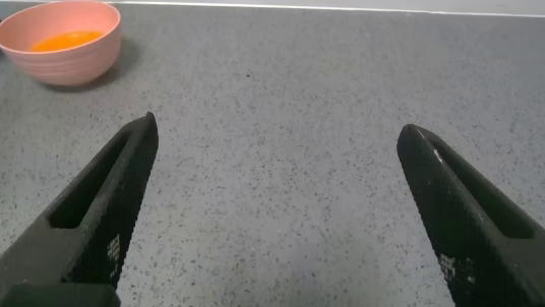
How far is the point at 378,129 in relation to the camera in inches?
15.20

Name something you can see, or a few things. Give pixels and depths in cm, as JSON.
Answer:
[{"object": "bowl", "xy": [59, 61], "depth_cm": 35.5}]

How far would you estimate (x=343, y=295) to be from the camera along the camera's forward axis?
251 mm

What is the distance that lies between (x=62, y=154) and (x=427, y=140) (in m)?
0.355

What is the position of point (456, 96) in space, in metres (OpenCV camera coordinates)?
(0.237, -0.075, 0.441)

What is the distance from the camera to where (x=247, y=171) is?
1.088 feet

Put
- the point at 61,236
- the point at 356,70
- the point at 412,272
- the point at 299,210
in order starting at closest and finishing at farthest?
the point at 61,236
the point at 412,272
the point at 299,210
the point at 356,70

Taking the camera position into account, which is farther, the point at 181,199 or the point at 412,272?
the point at 181,199

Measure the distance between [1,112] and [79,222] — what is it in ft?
1.357

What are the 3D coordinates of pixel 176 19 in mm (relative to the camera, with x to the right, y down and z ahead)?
(-172, -239, 573)

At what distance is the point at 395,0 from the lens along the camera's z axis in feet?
2.009

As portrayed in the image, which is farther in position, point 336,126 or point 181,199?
point 336,126

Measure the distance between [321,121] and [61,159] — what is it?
288 mm

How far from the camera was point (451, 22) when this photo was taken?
0.602 m

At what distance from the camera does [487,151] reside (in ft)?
1.210

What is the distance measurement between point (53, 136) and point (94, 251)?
34.8 centimetres

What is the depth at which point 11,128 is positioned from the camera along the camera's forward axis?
14.06 inches

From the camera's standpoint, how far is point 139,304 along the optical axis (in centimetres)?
23.6
